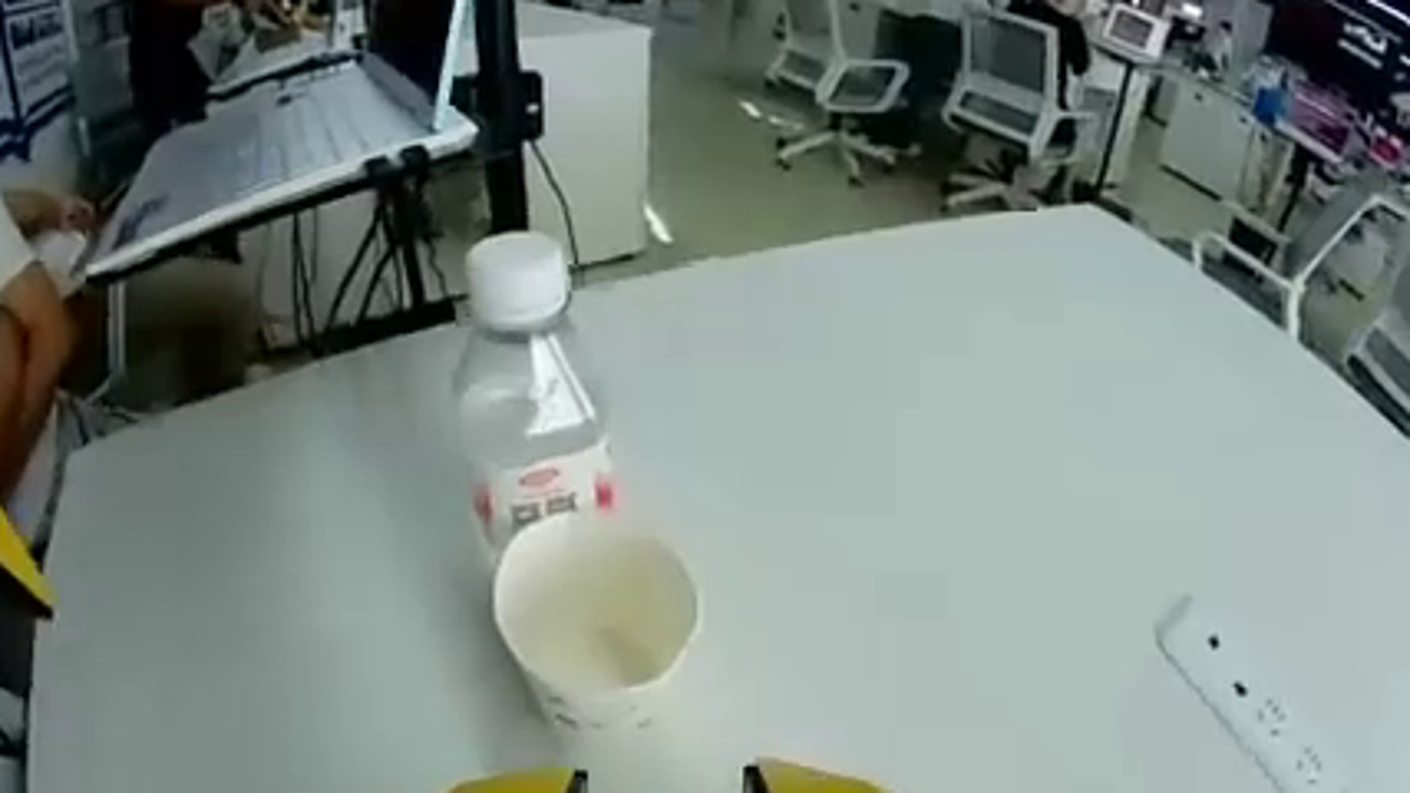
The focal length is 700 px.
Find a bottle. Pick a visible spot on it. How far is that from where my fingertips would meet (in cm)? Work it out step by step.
Where the fingertips would meet: at (705, 739), depth ≈ 12.8 cm
Bottle: at (523, 391), depth ≈ 22.7 cm
Forward = object depth - fingertip depth = 22.7 - 12.8 = 9.9 cm
Right of the fingertips ≈ -5.2 cm
Down from the fingertips ≈ -7.6 cm
Straight-line distance = √(forward² + right² + down²) = √(9.9² + (-5.2)² + (-7.6)²) = 13.5 cm
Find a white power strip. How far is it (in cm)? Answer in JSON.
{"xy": [1213, 659], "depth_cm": 28.2}
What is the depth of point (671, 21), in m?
4.629
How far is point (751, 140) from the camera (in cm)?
314.0
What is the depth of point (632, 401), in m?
0.437
